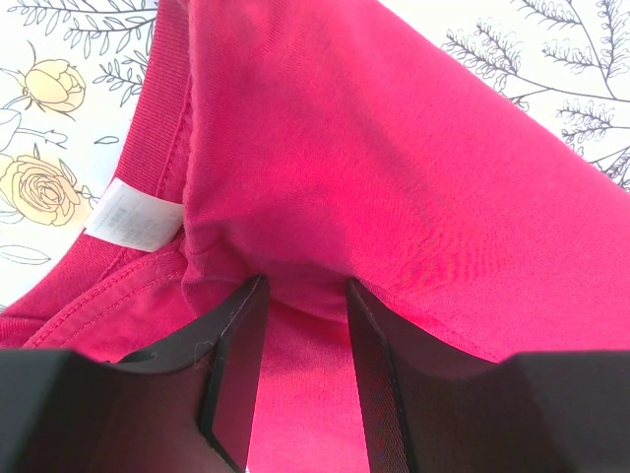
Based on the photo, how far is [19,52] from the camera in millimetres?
118

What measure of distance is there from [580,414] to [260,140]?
0.113 meters

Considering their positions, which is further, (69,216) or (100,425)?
(69,216)

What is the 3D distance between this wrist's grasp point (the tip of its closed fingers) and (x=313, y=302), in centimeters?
0.8

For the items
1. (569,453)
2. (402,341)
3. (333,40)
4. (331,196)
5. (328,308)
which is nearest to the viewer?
(569,453)

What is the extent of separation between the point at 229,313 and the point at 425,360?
0.173ft

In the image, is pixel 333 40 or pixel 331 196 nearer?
pixel 333 40

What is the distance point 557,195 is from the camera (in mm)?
129

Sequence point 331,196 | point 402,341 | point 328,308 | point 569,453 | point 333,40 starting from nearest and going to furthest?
1. point 569,453
2. point 402,341
3. point 333,40
4. point 331,196
5. point 328,308

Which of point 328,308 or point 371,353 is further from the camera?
point 328,308

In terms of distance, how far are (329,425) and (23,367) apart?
16.2 cm

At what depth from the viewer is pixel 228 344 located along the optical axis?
8.4cm

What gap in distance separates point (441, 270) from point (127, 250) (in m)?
0.119

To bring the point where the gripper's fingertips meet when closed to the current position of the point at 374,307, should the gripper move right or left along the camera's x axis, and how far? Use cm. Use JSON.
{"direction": "right", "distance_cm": 2.0}

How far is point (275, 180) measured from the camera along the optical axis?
0.130 meters

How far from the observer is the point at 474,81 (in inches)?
4.55

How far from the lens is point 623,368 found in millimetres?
32

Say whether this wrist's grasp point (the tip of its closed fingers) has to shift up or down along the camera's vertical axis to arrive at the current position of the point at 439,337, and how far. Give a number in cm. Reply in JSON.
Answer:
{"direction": "down", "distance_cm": 2.1}

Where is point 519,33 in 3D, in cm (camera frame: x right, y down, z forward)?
(6.2, -6.0, 11.1)

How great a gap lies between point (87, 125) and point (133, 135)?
0.017 m

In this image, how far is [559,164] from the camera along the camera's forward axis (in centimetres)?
12.5

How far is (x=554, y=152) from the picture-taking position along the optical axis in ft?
0.404

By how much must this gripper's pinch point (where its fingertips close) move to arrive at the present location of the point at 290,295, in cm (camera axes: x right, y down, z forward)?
(-0.5, 0.3, 0.1)

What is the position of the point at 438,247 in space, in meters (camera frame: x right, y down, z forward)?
(0.047, 0.003, 0.138)

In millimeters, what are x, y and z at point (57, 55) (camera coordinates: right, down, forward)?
(-77, -57, 118)

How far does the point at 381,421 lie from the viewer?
0.078 m

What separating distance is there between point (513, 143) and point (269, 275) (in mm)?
95
